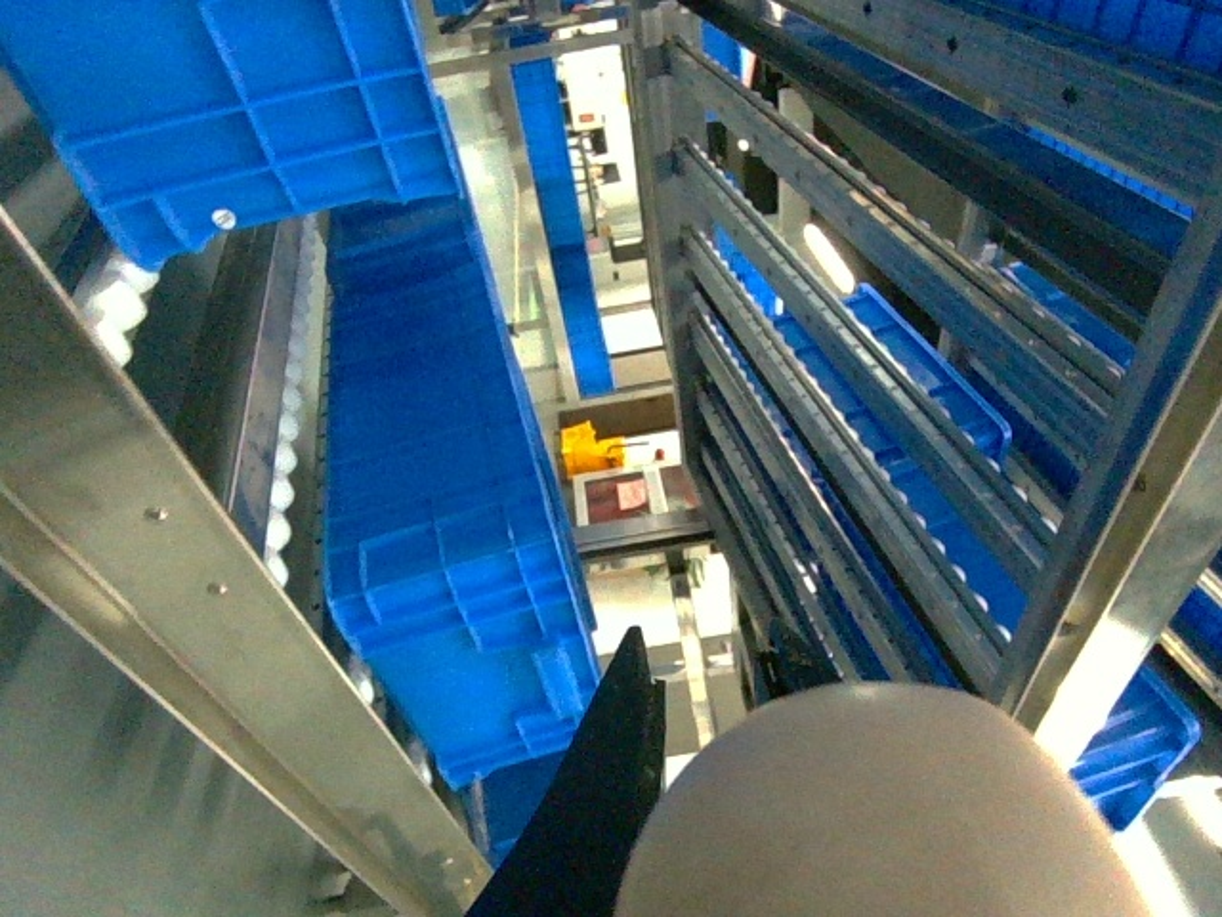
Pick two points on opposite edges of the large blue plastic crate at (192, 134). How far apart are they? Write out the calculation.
Real size ≈ 16.3 cm
Edge pixels: (52, 134), (447, 134)
Size in pixels = 447 - 52 = 395 px
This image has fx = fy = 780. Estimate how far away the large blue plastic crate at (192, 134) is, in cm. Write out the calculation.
Depth = focal length · real size / size in pixels = 780 · 16.3 / 395 = 32.2 cm
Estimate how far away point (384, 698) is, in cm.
59.0
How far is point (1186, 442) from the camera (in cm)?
37.9
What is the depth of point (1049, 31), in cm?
43.5
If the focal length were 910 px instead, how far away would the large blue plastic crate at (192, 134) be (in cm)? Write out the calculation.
Depth = focal length · real size / size in pixels = 910 · 16.3 / 395 = 37.6 cm
